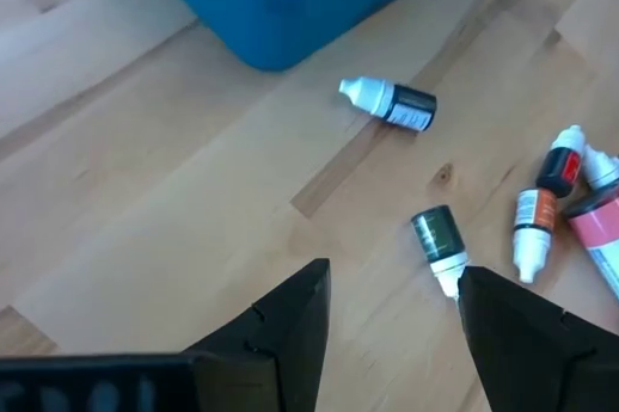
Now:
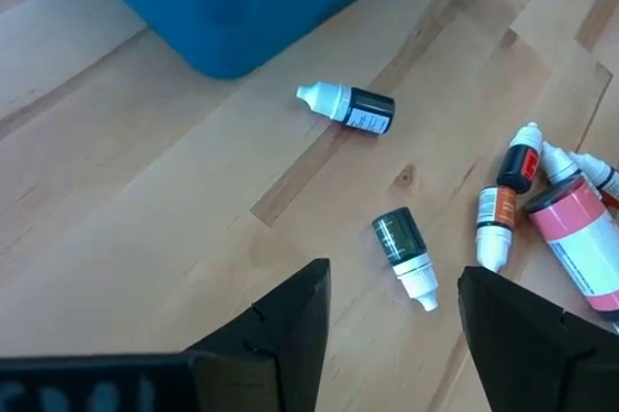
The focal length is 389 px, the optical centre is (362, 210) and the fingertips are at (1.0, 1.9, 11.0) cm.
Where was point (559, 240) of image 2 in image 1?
[600, 247]
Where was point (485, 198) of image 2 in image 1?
[524, 200]
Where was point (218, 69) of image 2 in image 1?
[266, 61]
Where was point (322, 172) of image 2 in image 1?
[361, 167]
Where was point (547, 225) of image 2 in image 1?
[587, 230]
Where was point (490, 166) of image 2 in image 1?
[530, 168]
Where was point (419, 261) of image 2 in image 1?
[457, 260]
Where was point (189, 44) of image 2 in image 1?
[239, 36]
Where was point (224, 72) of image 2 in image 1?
[272, 64]
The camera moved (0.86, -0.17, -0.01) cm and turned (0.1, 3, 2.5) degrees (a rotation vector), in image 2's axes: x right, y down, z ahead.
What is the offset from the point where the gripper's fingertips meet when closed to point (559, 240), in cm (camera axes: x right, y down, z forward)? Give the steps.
Same point in image 1: (600, 247)
Lens distortion: small, but there's too little parallax to triangulate reliably
Estimated depth ≈ 20.4 cm
Right of the camera = (x - centre x) × depth / focal length = (559 - 362) × 20.4 / 389 = 10.3 cm
Down from the camera = (y - centre y) × depth / focal length = (240 - 210) × 20.4 / 389 = 1.6 cm
Offset = (right, down, depth) - fingertips = (10.3, 1.6, 20.4) - (1.0, 1.9, 11.0) = (9.3, -0.3, 9.4) cm
Between the fingers? no
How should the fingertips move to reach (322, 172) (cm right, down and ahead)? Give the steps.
Same point in image 1: (361, 167)
Lens distortion: small
Corrected for the turn = (361, 167) rotated by (-0.1, -3, -2.5) degrees = (339, 168)
Shift in x = 339 - 322 = 17 px
Pixels from centre = 339 - 362 = -23 px
Depth = (focal length × move right - pixels from centre × move ahead) / shift = (389 × 0.86 - (-23) × (-0.01)) / 17 = (334.54 - 0.23) / 17 = 334.31 / 17 = 19.7 cm
Right of the camera = (x - centre x) × depth / focal length = (322 - 362) × 19.7 / 389 = -2.0 cm
Down from the camera = (y - centre y) × depth / focal length = (172 - 210) × 19.7 / 389 = -1.9 cm
Offset = (right, down, depth) - fingertips = (-2.0, -1.9, 19.7) - (1.0, 1.9, 11.0) = (-3.0, -3.8, 8.7) cm
Between the fingers? no
